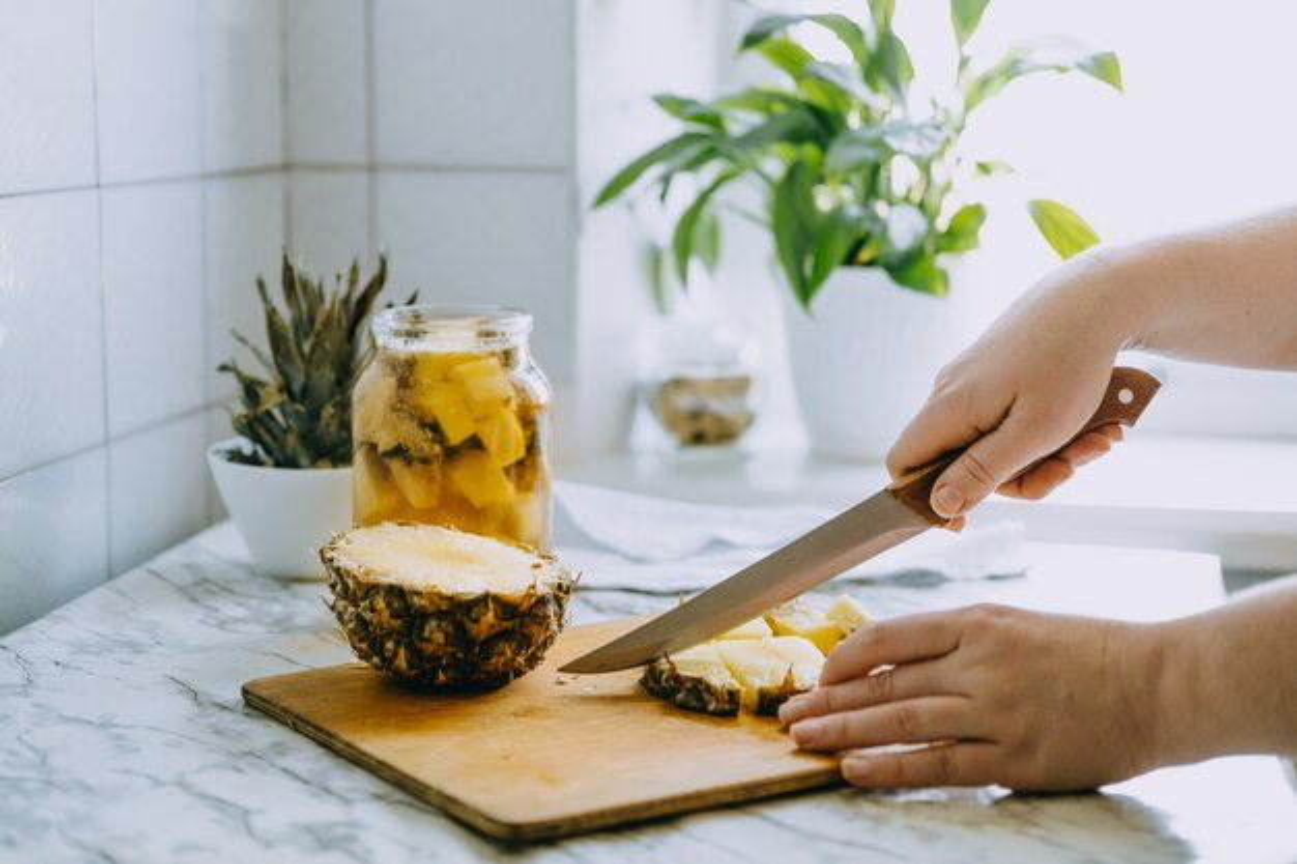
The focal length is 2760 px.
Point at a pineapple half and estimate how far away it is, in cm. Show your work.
Pixel: (444, 603)
Endpoints: (330, 581), (562, 626)
Apparent span = √((562 − 330)² + (626 − 581)²) = 236 px
Real span ≈ 12.1 cm
Depth = focal length × real span ÷ apparent span = 2760 × 12.1 ÷ 236 = 141.5 cm
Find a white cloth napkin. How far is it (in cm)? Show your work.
Pixel: (742, 541)
Endpoints: (556, 533), (1024, 558)
Apparent span = √((1024 − 556)² + (558 − 533)²) = 469 px
Real span ≈ 29.9 cm
Depth = focal length × real span ÷ apparent span = 2760 × 29.9 ÷ 469 = 176.0 cm
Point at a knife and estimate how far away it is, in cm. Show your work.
Pixel: (829, 550)
Endpoints: (560, 670), (1157, 380)
Apparent span = √((1157 − 560)² + (670 − 380)²) = 664 px
Real span ≈ 34.3 cm
Depth = focal length × real span ÷ apparent span = 2760 × 34.3 ÷ 664 = 142.6 cm
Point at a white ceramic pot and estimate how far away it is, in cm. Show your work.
Pixel: (865, 359)
Endpoints: (831, 456), (889, 276)
Apparent span = √((889 − 831)² + (456 − 276)²) = 189 px
Real span ≈ 13.7 cm
Depth = focal length × real span ÷ apparent span = 2760 × 13.7 ÷ 189 = 200.1 cm
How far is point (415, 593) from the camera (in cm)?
139.4
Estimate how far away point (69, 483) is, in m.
1.62
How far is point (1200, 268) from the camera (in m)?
1.46
